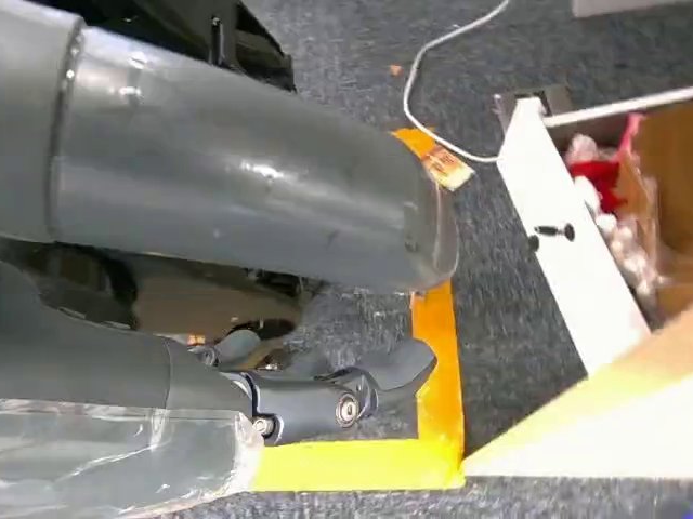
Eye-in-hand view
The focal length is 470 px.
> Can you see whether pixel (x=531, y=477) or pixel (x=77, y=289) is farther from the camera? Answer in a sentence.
Comparing how far pixel (x=531, y=477) and pixel (x=77, y=289) are from the camera, the farther is pixel (x=531, y=477).
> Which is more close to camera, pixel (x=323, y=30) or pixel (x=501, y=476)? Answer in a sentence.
Of the two, pixel (x=323, y=30) and pixel (x=501, y=476), the one nearest the camera is pixel (x=501, y=476).
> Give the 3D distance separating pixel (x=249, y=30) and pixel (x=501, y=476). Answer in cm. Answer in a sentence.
The distance separating pixel (x=249, y=30) and pixel (x=501, y=476) is roughly 60.8 centimeters.
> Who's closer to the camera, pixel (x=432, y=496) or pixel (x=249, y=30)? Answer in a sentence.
Pixel (x=432, y=496) and pixel (x=249, y=30) differ in depth, and the closer of them is pixel (x=249, y=30).
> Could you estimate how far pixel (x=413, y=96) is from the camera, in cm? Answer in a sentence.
The distance from the camera to pixel (x=413, y=96) comes out to 93.4 centimeters.
